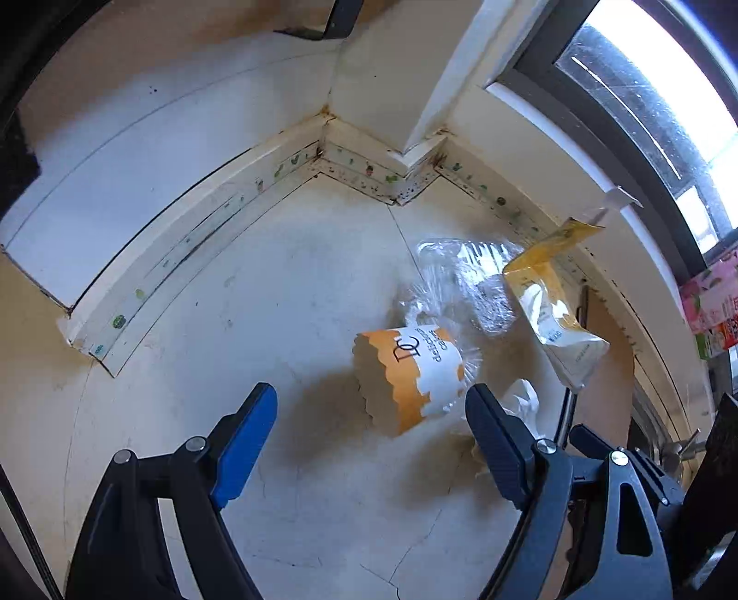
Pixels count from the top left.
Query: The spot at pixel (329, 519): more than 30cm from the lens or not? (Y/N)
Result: N
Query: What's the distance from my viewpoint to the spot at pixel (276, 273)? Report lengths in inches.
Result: 7.5in
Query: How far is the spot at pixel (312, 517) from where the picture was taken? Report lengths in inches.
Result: 5.4in
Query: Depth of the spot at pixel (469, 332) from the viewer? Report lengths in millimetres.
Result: 203mm
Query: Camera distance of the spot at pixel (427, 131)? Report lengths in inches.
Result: 9.0in
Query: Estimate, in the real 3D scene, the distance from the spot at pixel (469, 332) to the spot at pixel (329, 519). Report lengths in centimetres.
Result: 16.2cm
